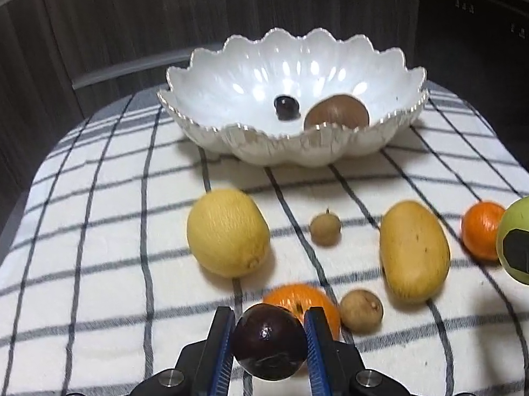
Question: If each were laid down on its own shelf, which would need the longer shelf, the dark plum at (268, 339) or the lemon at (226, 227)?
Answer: The lemon.

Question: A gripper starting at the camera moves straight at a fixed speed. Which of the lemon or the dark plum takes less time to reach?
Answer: The dark plum.

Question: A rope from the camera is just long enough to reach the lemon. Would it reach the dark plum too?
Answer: Yes.

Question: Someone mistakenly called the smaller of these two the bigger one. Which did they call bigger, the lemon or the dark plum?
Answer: The dark plum.

